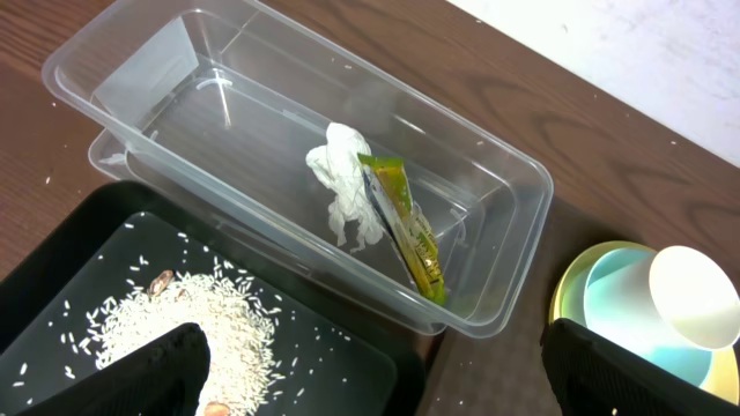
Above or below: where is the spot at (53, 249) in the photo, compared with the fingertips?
above

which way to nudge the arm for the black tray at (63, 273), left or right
left

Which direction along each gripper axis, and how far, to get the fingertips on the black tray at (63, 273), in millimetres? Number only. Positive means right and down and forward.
-226, 89, 151

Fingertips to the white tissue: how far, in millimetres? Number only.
231

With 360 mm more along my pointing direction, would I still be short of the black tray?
no

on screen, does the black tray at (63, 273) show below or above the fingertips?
above

